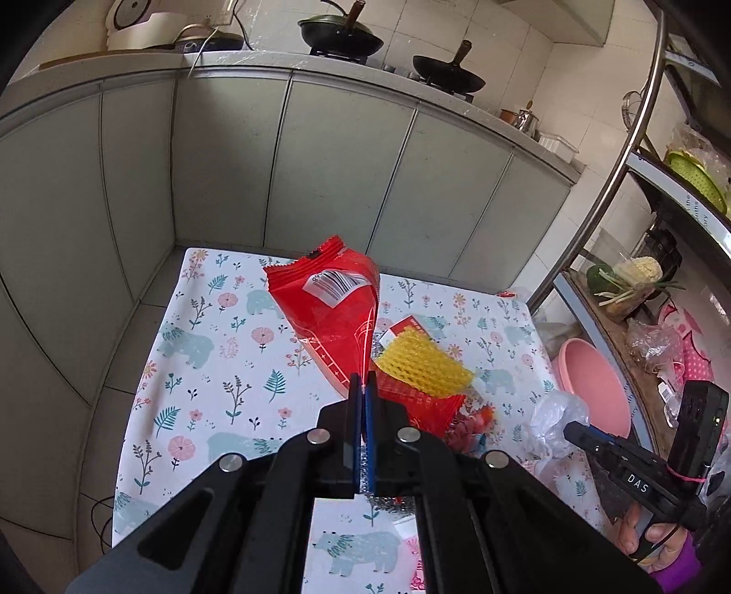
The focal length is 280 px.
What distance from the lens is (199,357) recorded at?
0.227m

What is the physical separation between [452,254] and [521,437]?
38.45 inches

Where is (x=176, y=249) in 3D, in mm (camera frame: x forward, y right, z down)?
(947, -766, -250)

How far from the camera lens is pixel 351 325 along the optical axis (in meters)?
0.144

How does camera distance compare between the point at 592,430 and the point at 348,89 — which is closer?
the point at 592,430

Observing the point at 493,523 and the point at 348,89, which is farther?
the point at 348,89

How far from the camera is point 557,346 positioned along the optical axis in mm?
622

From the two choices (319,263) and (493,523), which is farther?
(319,263)

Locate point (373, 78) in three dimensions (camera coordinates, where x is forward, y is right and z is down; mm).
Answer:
(612, 30, -676)

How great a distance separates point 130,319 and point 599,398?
1.288 metres

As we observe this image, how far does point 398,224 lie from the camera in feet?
3.330

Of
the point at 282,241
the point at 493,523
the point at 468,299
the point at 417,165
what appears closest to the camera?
the point at 493,523

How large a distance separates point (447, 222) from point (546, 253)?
20.29 inches

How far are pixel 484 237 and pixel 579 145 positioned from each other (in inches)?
27.01

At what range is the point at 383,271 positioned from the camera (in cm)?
117.6

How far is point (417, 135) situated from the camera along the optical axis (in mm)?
770

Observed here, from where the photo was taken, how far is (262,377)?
238 mm

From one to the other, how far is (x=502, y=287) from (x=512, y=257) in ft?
0.640

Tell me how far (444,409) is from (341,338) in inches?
2.67

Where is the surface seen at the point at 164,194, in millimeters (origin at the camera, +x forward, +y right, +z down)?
(728, -685, -400)

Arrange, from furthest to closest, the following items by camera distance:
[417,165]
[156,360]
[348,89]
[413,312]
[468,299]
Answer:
[417,165] → [348,89] → [468,299] → [413,312] → [156,360]

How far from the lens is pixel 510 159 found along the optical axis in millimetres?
825

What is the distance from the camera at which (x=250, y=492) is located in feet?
0.195
